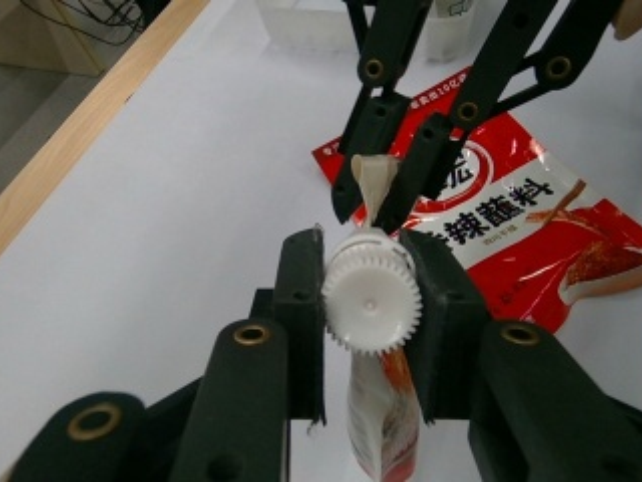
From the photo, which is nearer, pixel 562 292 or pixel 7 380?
pixel 562 292

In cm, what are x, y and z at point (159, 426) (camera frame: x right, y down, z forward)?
(-2.4, 2.8, 6.5)

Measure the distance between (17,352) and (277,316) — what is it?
0.34 metres

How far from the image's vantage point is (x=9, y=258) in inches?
14.94

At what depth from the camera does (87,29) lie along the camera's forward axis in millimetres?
1573

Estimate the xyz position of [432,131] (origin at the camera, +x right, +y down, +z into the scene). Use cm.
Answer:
(3.3, -3.2, 12.9)

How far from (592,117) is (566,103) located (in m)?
0.02

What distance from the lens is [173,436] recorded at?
66 mm

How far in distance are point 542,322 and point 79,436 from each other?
0.882 ft

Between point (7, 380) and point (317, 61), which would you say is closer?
point (7, 380)

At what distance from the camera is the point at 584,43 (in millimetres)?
108

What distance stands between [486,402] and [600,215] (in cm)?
28.0

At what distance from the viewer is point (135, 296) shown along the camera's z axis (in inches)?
13.32

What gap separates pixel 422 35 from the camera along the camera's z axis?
40.8cm

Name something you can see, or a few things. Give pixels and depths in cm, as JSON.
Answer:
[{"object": "white-capped spouted sauce pouch", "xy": [376, 400], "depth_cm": 11.2}]

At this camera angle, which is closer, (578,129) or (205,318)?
(205,318)

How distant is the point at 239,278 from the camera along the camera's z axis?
33.2 cm

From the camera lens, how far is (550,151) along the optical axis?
13.39 inches
